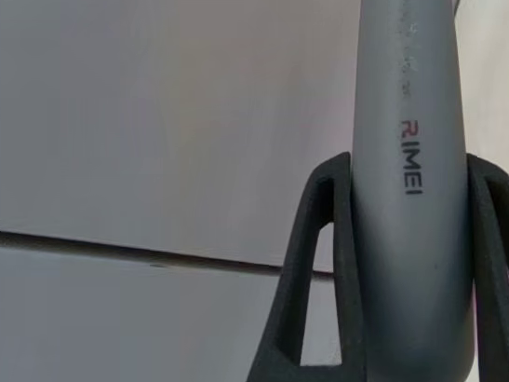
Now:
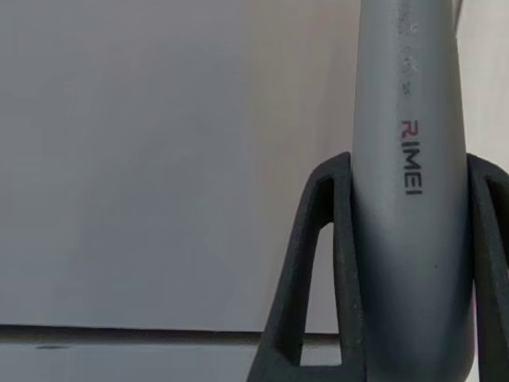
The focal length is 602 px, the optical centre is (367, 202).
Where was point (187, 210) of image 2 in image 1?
[243, 171]
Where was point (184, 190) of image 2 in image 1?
[243, 157]
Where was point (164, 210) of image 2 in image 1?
[228, 170]
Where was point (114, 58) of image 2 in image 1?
[208, 55]
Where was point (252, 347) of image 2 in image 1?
[276, 278]
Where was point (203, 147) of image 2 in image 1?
[259, 125]
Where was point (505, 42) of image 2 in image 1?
[484, 60]
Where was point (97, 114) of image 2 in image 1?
[192, 97]
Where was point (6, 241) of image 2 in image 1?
[126, 187]
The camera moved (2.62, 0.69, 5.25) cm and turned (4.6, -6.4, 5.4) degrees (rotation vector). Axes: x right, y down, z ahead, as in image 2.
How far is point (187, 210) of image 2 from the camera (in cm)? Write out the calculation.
Match in image 1: (243, 171)
Lens distortion: small
Without the rotation = (243, 171) rotated by (-4.6, 6.4, -5.4) degrees = (312, 228)
Disparity in x = 312 - 187 = 125 px
Pixels from centre = 312 - 367 = -55 px
Depth = (focal length * move right - pixels from centre * move ahead) / disparity = (602 * 2.62 - (-55) * 5.25) / 125 = (1577.24 - (-288.75)) / 125 = 1865.99 / 125 = 14.9 cm
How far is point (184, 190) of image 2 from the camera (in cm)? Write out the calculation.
Match in image 1: (243, 157)
Lens distortion: small
Without the rotation = (243, 157) rotated by (-4.6, 6.4, -5.4) degrees = (311, 214)
Disparity in x = 311 - 184 = 127 px
Pixels from centre = 311 - 367 = -56 px
Depth = (focal length * move right - pixels from centre * move ahead) / disparity = (602 * 2.62 - (-56) * 5.25) / 127 = (1577.24 - (-294)) / 127 = 1871.24 / 127 = 14.7 cm
